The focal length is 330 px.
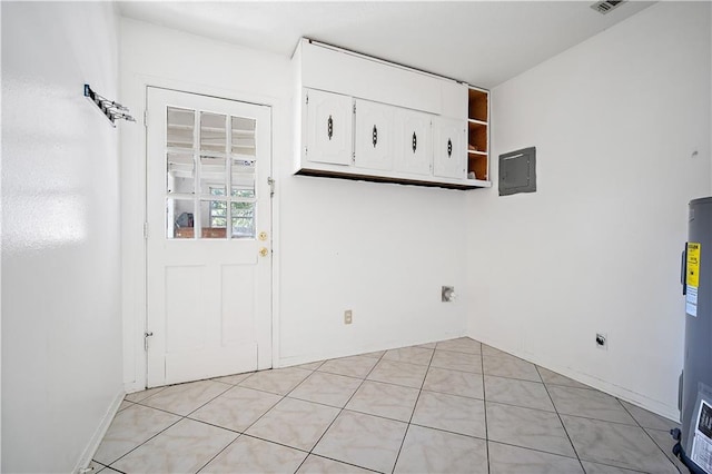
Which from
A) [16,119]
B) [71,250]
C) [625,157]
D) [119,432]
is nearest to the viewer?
[16,119]

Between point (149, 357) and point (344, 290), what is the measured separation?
150 centimetres

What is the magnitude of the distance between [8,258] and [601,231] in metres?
3.02

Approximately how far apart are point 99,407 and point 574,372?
3047 millimetres

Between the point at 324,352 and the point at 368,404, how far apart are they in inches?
32.3

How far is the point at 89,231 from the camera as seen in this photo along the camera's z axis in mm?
1549

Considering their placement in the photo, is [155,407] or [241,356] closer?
[155,407]

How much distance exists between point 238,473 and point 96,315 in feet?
3.38

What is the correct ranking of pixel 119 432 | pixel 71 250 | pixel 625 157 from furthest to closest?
pixel 625 157 > pixel 119 432 > pixel 71 250

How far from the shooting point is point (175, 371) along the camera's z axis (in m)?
2.30

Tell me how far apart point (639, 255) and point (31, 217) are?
3.03m

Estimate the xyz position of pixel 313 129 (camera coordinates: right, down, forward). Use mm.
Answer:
(-316, -792, 2408)

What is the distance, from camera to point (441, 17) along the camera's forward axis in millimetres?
2164

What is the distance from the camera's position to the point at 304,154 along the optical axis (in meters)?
2.38

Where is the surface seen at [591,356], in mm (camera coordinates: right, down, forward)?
(1688, 858, 2342)

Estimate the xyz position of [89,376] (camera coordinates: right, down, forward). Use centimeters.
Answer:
(-124, 65, 152)

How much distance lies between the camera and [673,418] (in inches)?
74.2

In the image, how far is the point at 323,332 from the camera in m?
2.77

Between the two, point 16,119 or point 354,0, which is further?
point 354,0

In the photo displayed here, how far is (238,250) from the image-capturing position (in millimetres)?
2479

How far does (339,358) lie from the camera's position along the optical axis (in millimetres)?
2807

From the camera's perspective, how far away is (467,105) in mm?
3053
